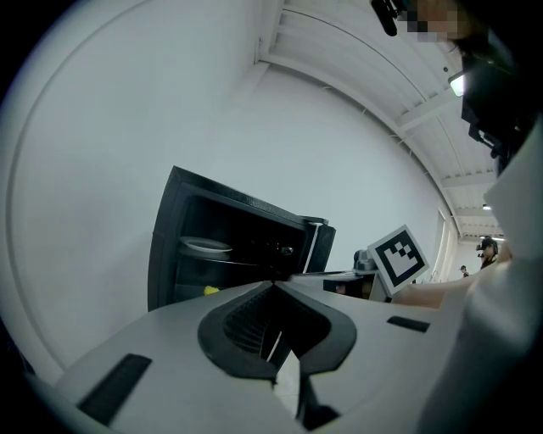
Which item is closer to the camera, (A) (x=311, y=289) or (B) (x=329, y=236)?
(A) (x=311, y=289)

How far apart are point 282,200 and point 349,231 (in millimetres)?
709

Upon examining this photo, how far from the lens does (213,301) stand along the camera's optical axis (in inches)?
2.65

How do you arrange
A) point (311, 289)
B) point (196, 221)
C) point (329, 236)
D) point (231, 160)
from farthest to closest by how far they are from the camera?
point (231, 160) → point (196, 221) → point (329, 236) → point (311, 289)

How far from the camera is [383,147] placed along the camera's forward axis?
4.084 ft

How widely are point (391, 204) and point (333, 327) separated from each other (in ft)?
6.209

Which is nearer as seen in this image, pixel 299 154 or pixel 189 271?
pixel 189 271

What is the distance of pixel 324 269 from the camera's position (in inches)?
13.48

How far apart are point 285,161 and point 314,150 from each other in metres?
0.307

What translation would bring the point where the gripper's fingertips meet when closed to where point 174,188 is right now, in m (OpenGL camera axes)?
(-0.163, 0.098, -0.062)

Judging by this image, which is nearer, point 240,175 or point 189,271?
point 189,271

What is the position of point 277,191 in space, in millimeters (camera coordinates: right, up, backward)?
(37, 187, -952)

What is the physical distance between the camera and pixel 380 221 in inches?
46.88

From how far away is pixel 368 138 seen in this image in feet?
3.889

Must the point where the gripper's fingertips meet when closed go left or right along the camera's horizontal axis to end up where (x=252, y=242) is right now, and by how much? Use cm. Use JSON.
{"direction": "left", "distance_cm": 7.8}

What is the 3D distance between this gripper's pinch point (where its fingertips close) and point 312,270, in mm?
274

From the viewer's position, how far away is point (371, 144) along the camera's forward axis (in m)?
1.189

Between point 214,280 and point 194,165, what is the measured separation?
768mm

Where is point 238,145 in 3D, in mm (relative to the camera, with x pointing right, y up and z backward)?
(-254, 547, -889)

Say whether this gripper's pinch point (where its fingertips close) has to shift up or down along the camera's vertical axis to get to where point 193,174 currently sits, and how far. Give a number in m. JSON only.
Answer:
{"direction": "up", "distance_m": 0.124}

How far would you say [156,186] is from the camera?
62.6 cm

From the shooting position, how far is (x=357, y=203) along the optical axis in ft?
3.660

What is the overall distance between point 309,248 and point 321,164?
93.8cm

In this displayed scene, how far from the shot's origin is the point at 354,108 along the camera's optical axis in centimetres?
117.0

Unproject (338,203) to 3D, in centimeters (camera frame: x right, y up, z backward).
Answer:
(59.8, 12.4, -106.7)

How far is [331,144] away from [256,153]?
72.6 centimetres

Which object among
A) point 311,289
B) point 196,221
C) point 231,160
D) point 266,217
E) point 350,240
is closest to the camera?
point 311,289
